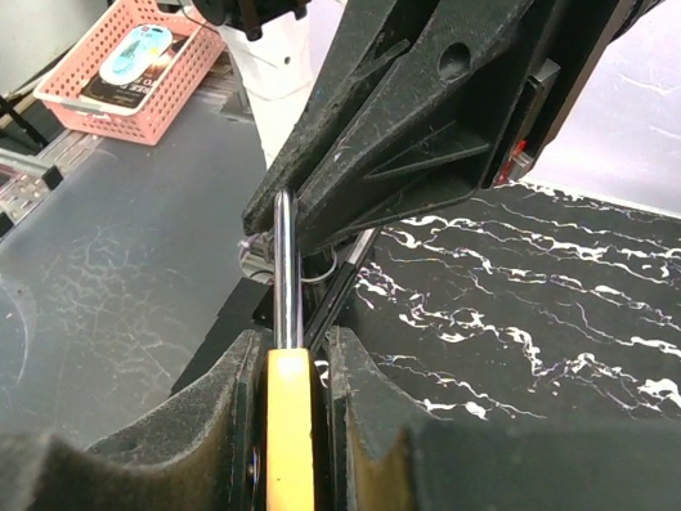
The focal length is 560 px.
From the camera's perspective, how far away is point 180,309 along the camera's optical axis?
0.693 m

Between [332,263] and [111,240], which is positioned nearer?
[332,263]

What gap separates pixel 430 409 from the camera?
0.581 meters

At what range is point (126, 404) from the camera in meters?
0.612

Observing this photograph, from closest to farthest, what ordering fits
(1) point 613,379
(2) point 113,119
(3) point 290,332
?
(3) point 290,332
(1) point 613,379
(2) point 113,119

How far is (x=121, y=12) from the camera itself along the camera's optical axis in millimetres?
1010

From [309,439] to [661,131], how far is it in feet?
2.462

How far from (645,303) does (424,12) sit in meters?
0.600

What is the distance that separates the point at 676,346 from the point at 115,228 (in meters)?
0.728

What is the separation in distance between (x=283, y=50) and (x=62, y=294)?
468mm

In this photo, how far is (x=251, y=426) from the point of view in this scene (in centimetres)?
11.0

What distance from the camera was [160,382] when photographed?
0.626 meters

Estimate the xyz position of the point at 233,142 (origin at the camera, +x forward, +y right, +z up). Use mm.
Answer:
(896, -172, 181)

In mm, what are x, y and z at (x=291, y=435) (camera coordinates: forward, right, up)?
(101, -9, -33)

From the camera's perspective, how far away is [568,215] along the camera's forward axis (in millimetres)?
739

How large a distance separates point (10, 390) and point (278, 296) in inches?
25.41

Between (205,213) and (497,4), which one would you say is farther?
(205,213)

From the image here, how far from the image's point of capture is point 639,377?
0.588m

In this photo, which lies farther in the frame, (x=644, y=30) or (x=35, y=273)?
(x=35, y=273)

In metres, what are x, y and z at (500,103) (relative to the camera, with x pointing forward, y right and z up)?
(0.168, 0.047, 0.045)

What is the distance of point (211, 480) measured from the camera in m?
0.080

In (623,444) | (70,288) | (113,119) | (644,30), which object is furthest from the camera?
(113,119)

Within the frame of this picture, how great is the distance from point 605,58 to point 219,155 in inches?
21.70
